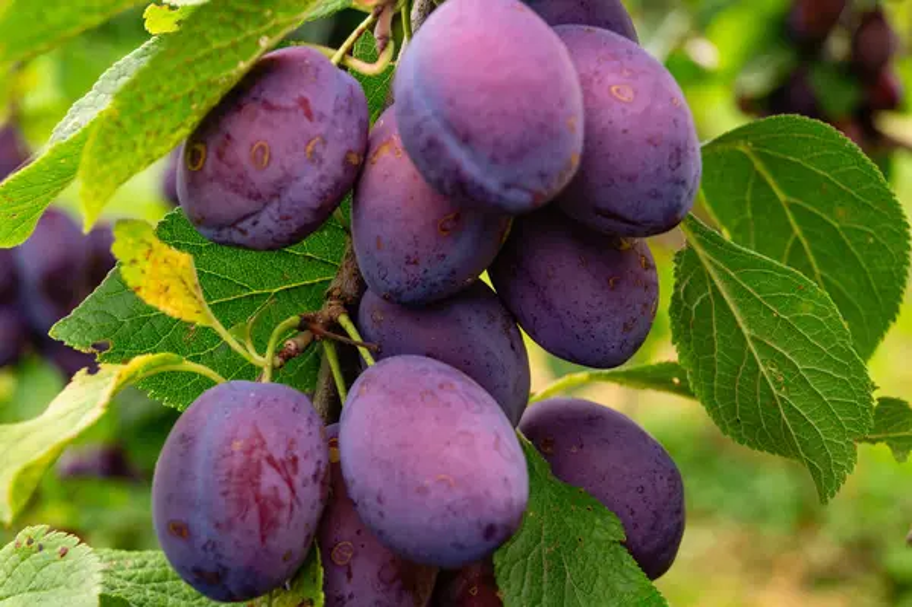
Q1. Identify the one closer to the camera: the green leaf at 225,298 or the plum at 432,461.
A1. the plum

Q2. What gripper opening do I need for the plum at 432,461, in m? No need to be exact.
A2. 0.03m

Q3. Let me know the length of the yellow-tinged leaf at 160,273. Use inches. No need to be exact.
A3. 1in

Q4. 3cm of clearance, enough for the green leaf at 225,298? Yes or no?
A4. no

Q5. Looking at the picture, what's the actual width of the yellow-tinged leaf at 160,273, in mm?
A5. 14mm

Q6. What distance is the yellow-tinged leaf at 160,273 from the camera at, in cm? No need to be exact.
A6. 34cm

